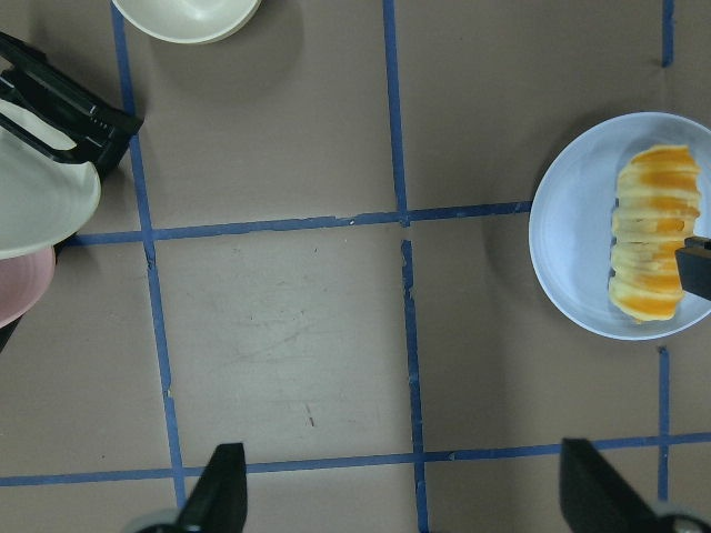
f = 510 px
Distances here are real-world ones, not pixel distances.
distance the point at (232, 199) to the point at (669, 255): 38.7 centimeters.
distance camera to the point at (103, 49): 46.3 centimeters.
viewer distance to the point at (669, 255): 43.3 centimeters.
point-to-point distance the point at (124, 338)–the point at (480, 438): 36.4 centimeters.
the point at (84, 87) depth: 46.8 centimeters.
